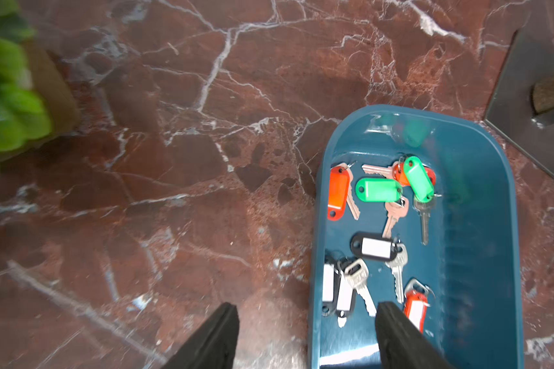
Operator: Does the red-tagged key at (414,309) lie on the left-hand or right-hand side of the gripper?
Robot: right
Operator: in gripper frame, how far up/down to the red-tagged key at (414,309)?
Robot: down 11.1 cm
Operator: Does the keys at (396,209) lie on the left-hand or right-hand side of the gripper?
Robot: right
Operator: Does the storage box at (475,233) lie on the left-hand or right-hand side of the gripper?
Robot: right
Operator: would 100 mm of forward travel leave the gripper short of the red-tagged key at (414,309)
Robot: no
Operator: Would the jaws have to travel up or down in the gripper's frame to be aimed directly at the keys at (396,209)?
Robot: down
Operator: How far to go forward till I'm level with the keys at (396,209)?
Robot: about 13.1 cm
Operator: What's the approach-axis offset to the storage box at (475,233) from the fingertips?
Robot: about 10.6 cm
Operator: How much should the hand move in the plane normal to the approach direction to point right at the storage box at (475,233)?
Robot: right 16.1 cm; down 4.0 cm
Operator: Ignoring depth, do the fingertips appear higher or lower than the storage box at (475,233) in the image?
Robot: lower
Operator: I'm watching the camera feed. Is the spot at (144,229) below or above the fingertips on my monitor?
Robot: above
